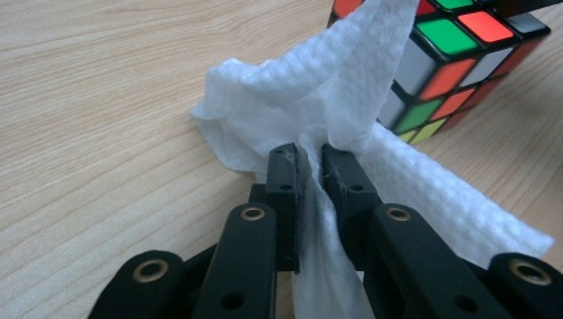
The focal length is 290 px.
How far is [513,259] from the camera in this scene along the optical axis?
5.6cm

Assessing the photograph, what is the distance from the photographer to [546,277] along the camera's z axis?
0.05m

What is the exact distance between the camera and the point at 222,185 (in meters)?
0.12

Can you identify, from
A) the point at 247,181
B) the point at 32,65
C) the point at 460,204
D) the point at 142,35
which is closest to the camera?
the point at 460,204

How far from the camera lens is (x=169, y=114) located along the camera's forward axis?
0.13 meters

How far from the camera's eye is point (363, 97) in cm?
7.7

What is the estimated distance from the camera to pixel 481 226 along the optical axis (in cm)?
7.6

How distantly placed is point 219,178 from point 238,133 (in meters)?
0.03

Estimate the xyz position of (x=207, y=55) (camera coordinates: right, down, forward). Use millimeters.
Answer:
(-39, -56, 153)

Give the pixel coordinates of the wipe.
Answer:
(319,85)

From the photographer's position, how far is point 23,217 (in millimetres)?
99

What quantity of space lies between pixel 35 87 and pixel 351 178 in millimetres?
144

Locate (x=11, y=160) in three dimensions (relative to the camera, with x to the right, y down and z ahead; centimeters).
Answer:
(-10.3, 0.0, 10.9)

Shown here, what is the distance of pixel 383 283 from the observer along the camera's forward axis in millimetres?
60

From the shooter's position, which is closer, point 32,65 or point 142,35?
point 32,65

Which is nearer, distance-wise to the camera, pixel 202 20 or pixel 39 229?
pixel 39 229

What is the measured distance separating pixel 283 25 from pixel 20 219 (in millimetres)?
156

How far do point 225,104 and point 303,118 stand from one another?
1.13 inches
